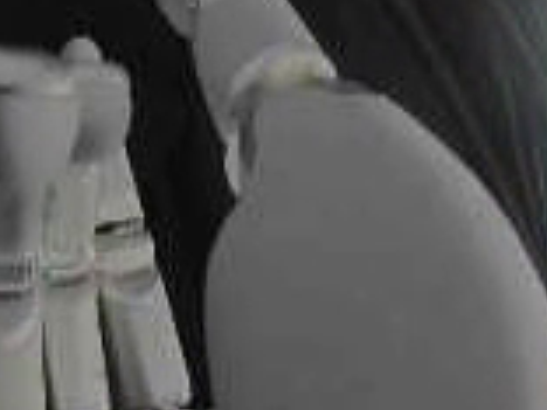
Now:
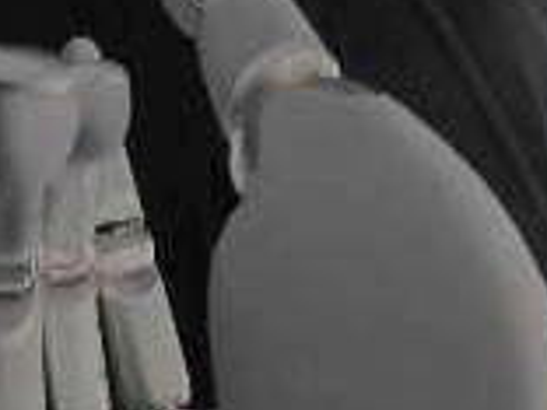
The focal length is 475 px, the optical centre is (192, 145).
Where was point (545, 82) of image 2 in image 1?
[514, 80]
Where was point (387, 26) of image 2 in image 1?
[353, 19]
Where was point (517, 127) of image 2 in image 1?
[485, 125]
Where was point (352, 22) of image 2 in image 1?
[317, 14]
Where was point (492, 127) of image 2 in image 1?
[460, 124]
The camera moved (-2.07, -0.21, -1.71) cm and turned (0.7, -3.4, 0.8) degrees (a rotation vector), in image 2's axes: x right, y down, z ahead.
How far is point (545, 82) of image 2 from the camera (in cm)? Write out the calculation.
Match in image 1: (514, 80)
Lens distortion: too large to triangulate
Depth by eye ≈ 115.5 cm
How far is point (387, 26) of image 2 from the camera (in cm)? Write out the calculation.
Match in image 1: (353, 19)
Lens distortion: too large to triangulate
Depth by eye ≈ 87.1 cm
